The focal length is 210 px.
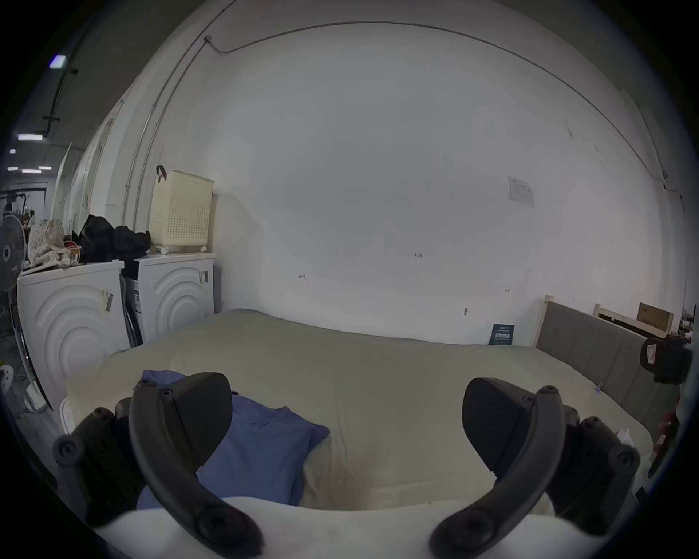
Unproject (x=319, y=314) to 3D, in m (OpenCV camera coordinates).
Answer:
(-0.179, 0.205, 1.199)

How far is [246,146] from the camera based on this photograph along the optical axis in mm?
1127

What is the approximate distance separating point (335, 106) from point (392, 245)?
97.8 centimetres

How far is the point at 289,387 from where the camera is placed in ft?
1.873

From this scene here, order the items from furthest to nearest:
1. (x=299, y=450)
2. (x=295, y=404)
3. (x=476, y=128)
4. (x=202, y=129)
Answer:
1. (x=202, y=129)
2. (x=476, y=128)
3. (x=295, y=404)
4. (x=299, y=450)

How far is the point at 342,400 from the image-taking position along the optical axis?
1.793 ft

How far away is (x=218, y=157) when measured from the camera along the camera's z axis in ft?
3.838

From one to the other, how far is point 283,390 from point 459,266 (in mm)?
1047

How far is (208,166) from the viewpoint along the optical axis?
1.190 metres

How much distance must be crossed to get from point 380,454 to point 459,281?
982mm

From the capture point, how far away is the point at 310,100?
1024 mm

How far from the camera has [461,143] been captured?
95.2 centimetres

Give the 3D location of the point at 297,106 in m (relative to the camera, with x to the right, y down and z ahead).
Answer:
(-0.349, -1.169, 1.041)

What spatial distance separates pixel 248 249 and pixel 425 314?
115.9 centimetres

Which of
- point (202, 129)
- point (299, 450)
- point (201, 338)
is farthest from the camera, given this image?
point (202, 129)

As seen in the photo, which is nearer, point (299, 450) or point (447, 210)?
point (299, 450)

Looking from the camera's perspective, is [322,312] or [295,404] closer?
[295,404]

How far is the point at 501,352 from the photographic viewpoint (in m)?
0.905

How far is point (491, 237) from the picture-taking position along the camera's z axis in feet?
3.310

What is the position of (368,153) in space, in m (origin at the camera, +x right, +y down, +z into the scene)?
(0.108, -0.727, 1.042)

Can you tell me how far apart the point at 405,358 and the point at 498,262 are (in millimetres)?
792

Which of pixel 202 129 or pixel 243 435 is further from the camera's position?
pixel 202 129

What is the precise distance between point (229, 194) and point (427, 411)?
1.610 m
